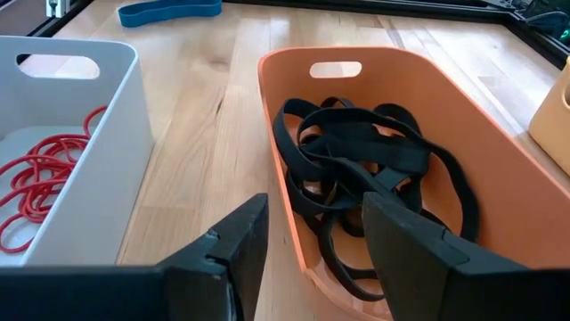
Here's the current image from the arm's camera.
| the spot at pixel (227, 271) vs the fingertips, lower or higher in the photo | lower |
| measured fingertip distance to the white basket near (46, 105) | 25.7 cm |
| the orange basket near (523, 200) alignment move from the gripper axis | right by 13.2 cm and down by 2.7 cm |
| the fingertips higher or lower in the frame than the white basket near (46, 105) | lower |
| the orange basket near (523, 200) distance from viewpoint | 17.1 cm |
